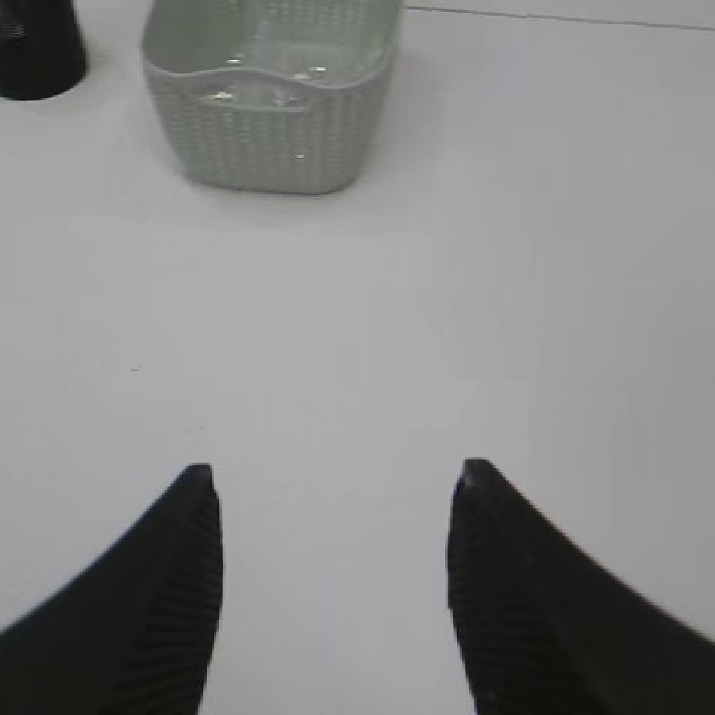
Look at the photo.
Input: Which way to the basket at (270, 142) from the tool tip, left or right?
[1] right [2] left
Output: 2
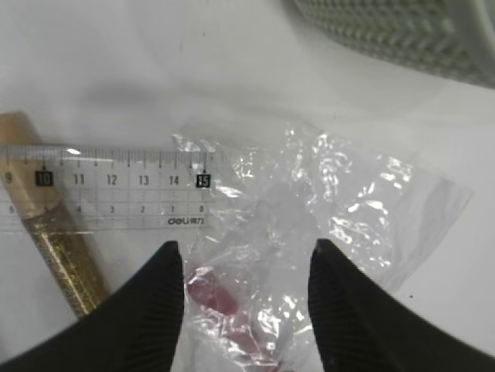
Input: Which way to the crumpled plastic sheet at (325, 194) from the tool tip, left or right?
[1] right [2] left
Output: 1
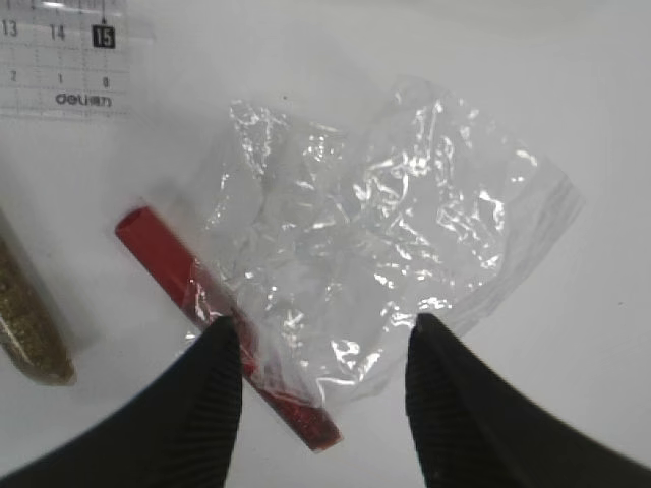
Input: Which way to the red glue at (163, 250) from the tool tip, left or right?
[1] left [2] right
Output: 1
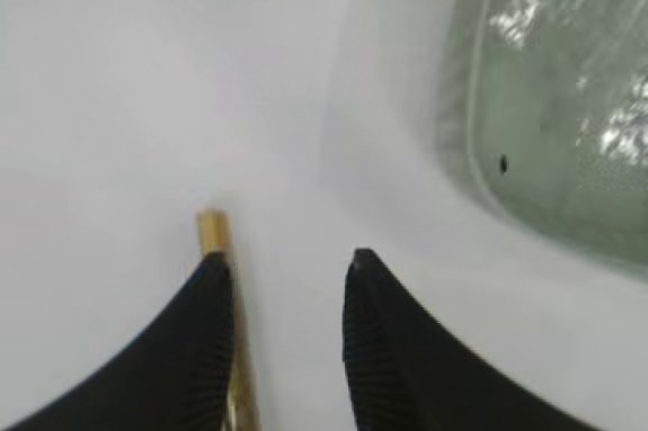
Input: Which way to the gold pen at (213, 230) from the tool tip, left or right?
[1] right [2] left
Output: 2
